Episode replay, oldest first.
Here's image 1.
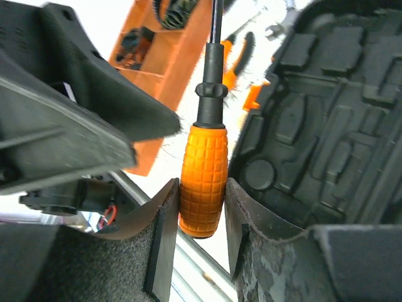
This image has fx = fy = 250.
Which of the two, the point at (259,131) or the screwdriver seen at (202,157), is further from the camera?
point at (259,131)
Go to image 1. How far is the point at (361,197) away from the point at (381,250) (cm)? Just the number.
20.3
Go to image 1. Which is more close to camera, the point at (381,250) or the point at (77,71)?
point at (381,250)
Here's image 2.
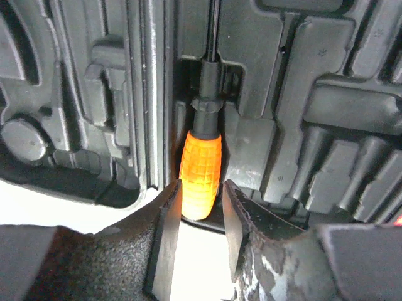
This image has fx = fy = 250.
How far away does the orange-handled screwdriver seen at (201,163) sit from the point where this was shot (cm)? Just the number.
14.6
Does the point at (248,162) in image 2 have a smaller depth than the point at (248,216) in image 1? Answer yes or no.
No
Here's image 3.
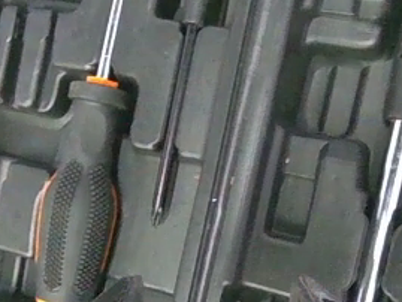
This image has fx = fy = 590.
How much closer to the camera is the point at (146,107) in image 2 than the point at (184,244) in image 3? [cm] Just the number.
8.3
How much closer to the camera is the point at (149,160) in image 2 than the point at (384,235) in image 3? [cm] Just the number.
4.1
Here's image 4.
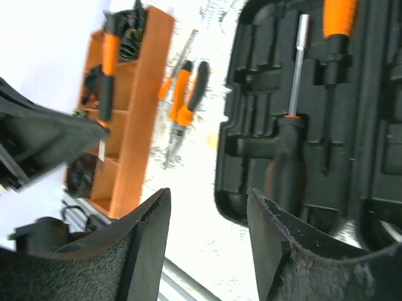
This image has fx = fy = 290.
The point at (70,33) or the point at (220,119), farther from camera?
point at (70,33)
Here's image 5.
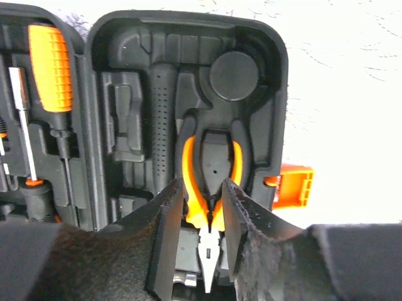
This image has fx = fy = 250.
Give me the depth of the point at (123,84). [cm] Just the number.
18.8
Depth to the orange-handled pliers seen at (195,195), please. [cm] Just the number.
20.2
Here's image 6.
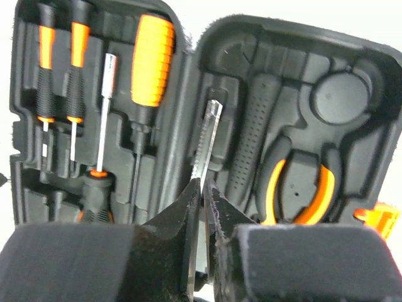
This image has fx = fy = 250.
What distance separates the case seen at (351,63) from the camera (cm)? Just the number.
16.8
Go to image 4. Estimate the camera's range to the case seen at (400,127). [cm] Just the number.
20.3
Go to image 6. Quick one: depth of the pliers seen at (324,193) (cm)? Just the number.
18.1
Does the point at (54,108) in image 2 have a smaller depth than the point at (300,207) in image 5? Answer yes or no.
Yes
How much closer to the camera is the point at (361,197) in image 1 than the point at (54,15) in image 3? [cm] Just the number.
5.6
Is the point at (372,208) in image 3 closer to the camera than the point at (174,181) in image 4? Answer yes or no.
Yes
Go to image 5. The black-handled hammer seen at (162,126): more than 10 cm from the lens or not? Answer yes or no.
Yes
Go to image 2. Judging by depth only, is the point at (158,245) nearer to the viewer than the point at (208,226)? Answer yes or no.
Yes
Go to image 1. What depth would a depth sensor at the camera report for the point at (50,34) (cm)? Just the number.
16.2
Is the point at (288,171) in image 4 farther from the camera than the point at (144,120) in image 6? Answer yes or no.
Yes
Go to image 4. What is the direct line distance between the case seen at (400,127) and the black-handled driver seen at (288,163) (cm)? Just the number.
8.9
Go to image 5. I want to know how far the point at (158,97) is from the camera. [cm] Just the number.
18.6
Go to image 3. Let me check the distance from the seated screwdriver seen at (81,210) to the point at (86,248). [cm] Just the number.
1.6
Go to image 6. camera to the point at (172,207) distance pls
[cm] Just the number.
9.8
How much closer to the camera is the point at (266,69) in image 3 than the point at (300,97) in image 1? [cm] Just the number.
5.9
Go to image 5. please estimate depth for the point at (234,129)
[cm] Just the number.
18.8
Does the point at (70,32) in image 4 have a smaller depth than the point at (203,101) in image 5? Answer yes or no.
No
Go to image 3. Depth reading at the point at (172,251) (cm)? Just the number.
23.5
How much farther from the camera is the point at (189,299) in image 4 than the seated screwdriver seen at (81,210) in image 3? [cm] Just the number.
13.9
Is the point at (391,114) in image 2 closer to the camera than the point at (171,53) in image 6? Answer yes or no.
Yes
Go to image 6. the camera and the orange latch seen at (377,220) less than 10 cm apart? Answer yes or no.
No
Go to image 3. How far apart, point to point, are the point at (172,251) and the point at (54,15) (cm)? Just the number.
11.3
